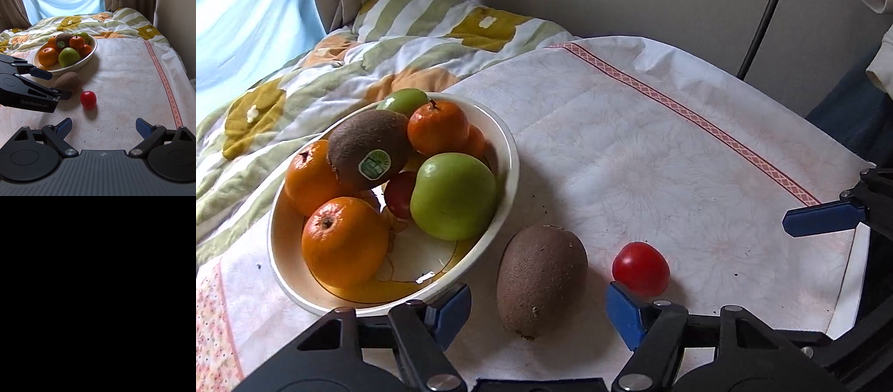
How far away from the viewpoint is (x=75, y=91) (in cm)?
24.3

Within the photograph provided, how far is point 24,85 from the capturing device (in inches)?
4.46

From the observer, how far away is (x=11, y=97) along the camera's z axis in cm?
9.1

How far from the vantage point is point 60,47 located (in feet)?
0.902

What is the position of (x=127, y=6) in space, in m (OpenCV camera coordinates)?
(0.307, -0.987, 0.885)

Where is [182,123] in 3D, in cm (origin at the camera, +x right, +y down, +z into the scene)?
(16.8, 5.5, 17.6)

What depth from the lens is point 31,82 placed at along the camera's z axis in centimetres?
12.9

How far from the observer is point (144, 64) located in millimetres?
277

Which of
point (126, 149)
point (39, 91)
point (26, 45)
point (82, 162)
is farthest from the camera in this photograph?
point (26, 45)

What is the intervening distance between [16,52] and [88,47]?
0.422 m

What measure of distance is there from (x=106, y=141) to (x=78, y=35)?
284mm

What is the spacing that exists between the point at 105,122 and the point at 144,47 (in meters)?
0.272

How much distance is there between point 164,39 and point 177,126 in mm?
634

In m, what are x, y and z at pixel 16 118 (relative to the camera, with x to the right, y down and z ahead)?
(-0.200, 0.052, 0.219)

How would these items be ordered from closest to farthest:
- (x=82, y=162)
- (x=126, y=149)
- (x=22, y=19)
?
1. (x=82, y=162)
2. (x=126, y=149)
3. (x=22, y=19)

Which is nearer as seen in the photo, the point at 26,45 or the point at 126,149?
the point at 126,149

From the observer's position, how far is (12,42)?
822 millimetres

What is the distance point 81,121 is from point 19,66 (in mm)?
151

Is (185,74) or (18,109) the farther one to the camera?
(18,109)

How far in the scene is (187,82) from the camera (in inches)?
6.90

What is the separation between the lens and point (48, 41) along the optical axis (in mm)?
304

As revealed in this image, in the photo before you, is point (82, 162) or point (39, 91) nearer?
point (82, 162)

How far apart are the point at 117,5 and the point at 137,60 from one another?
1092mm
